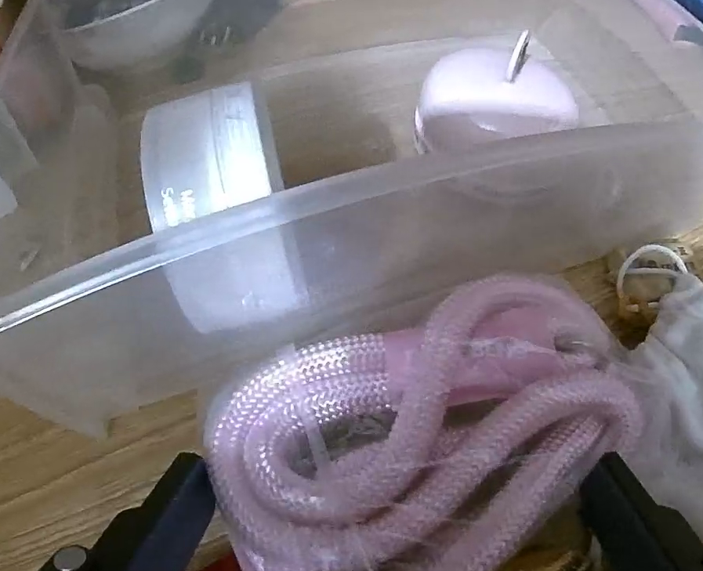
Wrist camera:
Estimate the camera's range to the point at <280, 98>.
20.9 cm.

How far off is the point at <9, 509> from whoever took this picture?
12.1 cm.

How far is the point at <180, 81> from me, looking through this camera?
21.2 cm.

